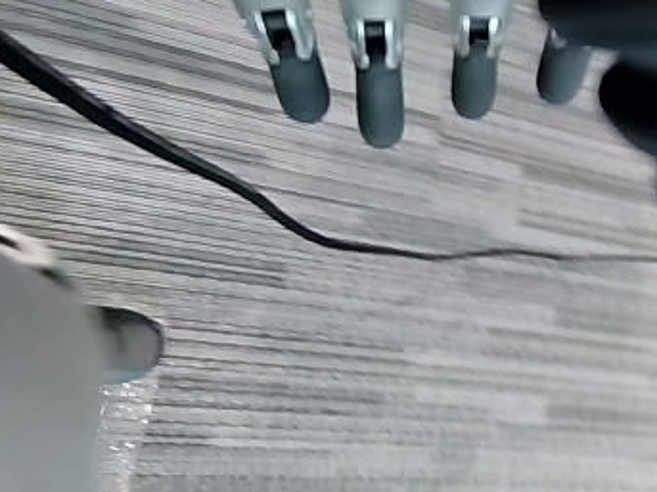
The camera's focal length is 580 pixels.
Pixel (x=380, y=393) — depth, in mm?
634
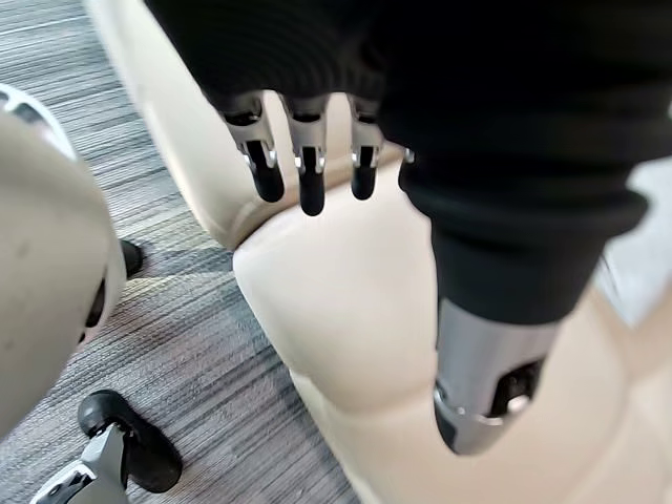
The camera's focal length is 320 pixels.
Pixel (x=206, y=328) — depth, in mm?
593
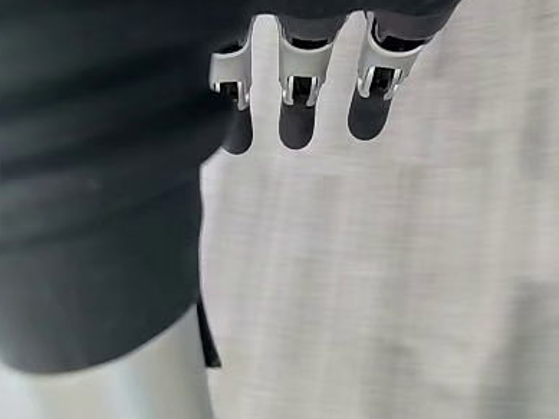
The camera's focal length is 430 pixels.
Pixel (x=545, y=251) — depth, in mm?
510
